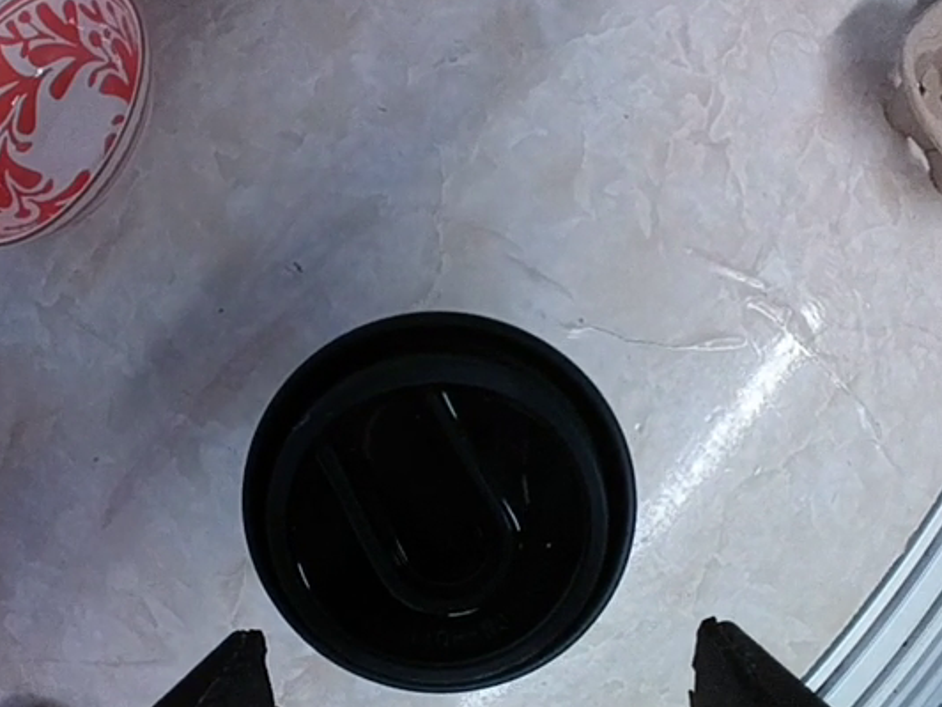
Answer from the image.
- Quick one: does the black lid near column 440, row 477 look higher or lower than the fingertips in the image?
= higher
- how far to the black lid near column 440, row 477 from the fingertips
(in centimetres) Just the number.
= 4
